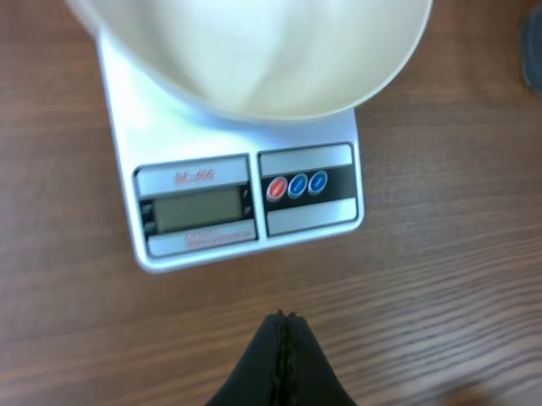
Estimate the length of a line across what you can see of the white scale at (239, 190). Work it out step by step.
Physical span: about 15.0 cm
Opposite edges: (117, 156), (353, 116)
Span in pixels = sqrt((353 - 117)^2 + (156 - 116)^2) = 239 px
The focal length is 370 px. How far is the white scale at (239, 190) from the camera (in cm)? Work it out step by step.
Distance = focal length * physical span / span in pixels = 370 * 15.0 / 239 = 23.2 cm
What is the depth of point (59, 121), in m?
0.214
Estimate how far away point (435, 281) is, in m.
0.300
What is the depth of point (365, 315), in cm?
27.9
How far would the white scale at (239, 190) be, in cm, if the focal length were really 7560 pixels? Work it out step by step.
Distance = focal length * physical span / span in pixels = 7560 * 15.0 / 239 = 474.5 cm
